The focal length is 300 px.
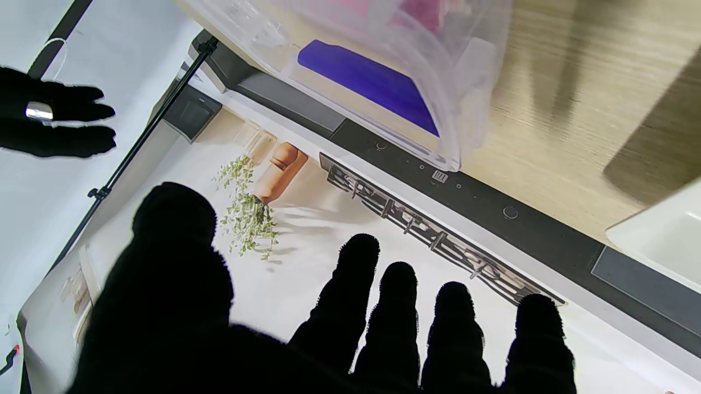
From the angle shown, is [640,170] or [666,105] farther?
[640,170]

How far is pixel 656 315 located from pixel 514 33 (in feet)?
1.484

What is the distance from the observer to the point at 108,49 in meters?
0.969

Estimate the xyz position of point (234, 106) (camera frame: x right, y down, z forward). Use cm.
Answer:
(-40.0, -29.4, 95.7)

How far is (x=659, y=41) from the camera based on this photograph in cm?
10.8

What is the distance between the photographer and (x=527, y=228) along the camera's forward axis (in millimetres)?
470

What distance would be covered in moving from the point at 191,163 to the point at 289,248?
1.690 ft

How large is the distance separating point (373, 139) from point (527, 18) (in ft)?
1.782

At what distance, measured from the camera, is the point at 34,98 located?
305 millimetres

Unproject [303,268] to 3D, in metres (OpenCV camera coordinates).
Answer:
(-0.112, 0.145, 0.611)

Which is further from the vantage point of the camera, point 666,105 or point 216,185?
point 216,185

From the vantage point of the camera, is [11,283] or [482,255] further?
[11,283]

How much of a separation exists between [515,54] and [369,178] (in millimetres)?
462

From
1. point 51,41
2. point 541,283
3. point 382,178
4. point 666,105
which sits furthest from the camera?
point 51,41

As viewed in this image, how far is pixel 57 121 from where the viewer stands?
319 millimetres

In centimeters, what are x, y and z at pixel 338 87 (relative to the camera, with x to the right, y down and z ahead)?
(-1.7, -9.3, 25.1)

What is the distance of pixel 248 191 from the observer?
2.527 feet

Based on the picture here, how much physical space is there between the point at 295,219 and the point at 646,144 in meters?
0.598

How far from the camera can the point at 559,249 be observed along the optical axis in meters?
0.447

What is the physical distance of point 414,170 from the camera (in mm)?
594

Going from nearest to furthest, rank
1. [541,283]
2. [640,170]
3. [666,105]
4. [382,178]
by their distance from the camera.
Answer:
[666,105], [640,170], [541,283], [382,178]

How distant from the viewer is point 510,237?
1.553 feet

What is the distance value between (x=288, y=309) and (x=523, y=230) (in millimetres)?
446
